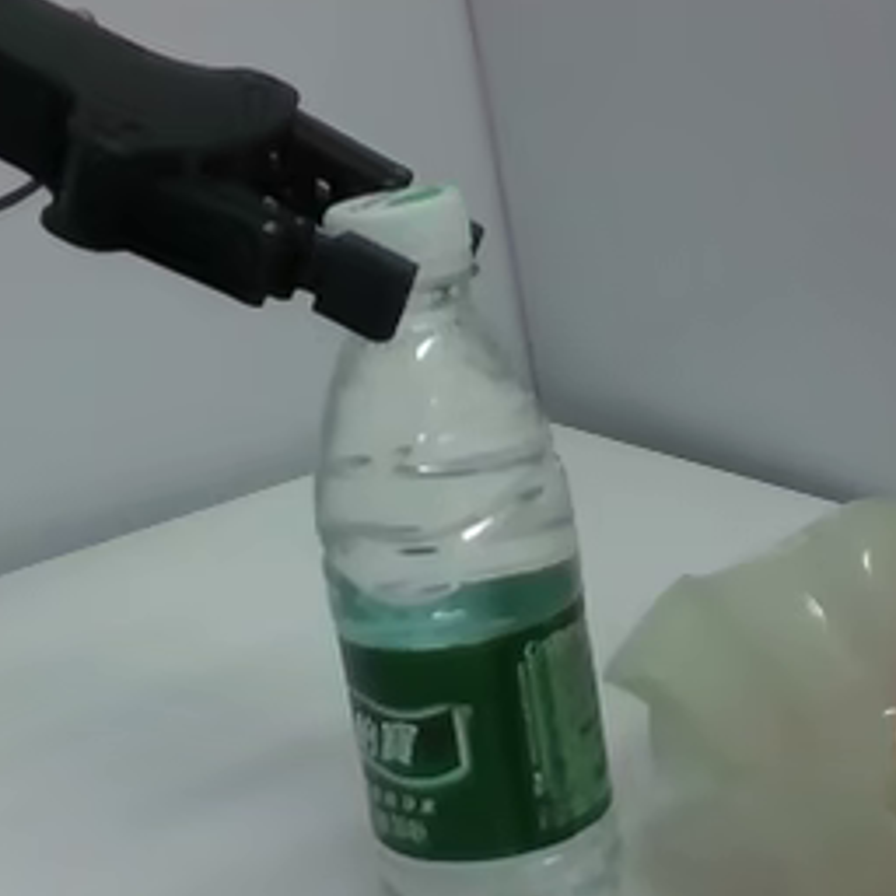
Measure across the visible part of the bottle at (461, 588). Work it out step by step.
True size ≈ 5.8 cm
Endpoints: (333, 610), (578, 570)
Size in pixels = √((578 − 333)² + (610 − 570)²) = 248 px
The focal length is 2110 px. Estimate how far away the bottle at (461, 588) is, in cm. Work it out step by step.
Distance from the camera = focal length × true size ÷ size in pixels = 2110 × 5.8 ÷ 248 = 49.3 cm
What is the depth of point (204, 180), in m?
0.472
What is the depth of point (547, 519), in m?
0.482
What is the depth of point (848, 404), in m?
0.785
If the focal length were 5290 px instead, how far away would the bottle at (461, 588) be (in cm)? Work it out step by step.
Distance from the camera = focal length × true size ÷ size in pixels = 5290 × 5.8 ÷ 248 = 123.7 cm
